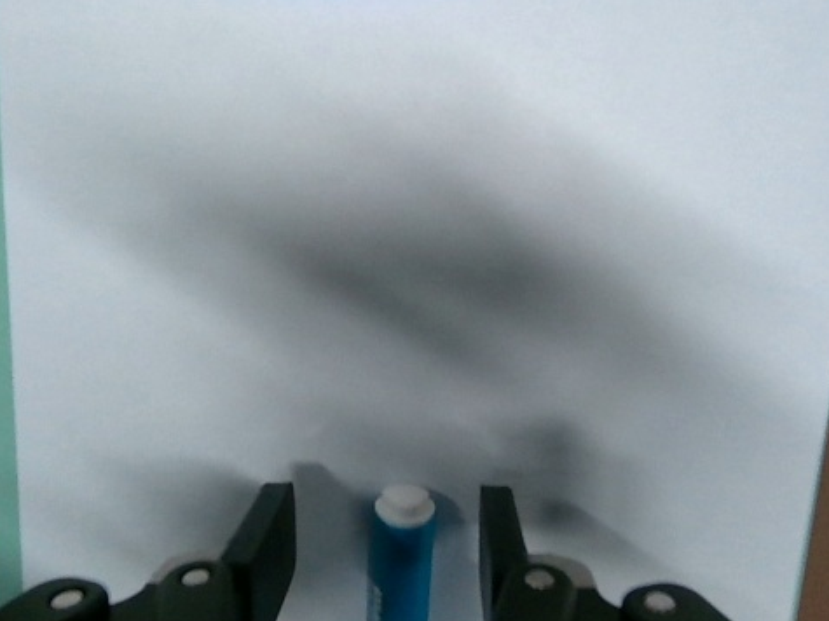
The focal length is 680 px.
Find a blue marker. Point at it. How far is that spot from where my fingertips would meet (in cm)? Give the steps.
Where the fingertips would meet: at (390, 526), depth ≈ 16.4 cm
Blue marker: at (397, 600), depth ≈ 17.0 cm
Ahead = object depth − fingertip depth = 17.0 − 16.4 = 0.6 cm
Right of the fingertips ≈ 0.1 cm
Down from the fingertips ≈ 2.2 cm
Total distance = √(ahead² + right² + down²) = √(0.6² + 0.1² + 2.2²) = 2.3 cm
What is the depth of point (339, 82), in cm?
16.0
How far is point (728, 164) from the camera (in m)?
0.159
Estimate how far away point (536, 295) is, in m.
0.167
